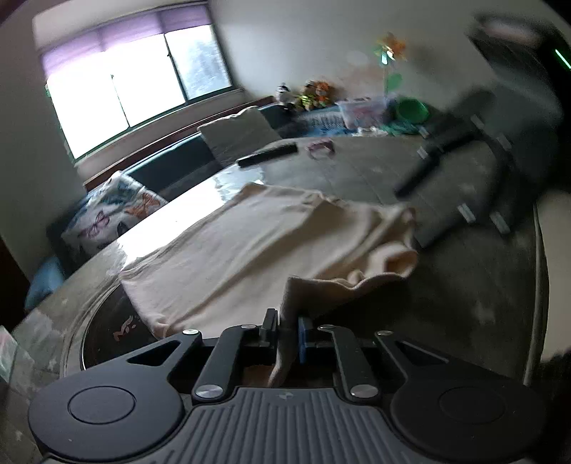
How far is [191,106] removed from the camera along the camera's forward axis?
7.601 ft

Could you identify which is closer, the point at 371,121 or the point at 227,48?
the point at 371,121

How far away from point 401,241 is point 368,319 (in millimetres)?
84

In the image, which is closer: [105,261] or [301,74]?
[105,261]

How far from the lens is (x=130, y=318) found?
0.880 ft

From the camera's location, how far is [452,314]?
0.523 feet

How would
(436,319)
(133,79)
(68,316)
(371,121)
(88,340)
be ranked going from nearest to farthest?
1. (436,319)
2. (88,340)
3. (68,316)
4. (371,121)
5. (133,79)

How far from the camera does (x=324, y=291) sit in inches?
5.98

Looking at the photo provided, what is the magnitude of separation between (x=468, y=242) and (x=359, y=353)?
197 mm

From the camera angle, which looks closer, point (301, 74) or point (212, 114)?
point (301, 74)

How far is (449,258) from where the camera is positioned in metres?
0.202

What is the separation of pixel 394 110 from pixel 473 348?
74.95 inches

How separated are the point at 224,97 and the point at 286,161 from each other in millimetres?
2565

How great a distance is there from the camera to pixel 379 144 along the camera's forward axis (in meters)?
0.505

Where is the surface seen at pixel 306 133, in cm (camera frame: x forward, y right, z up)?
(211.1, 16.4, 99.6)

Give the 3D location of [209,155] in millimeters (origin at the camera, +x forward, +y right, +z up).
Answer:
(1881, -596, 723)

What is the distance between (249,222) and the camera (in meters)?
0.354

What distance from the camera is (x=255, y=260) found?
0.248 meters

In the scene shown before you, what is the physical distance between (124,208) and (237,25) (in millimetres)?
2310

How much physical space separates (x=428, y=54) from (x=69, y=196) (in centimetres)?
262.7

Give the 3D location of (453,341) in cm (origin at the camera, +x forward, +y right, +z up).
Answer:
(14.2, 11.0, -6.0)

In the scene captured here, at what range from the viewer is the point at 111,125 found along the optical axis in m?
1.918

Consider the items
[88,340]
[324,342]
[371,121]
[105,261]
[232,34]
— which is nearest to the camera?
[324,342]
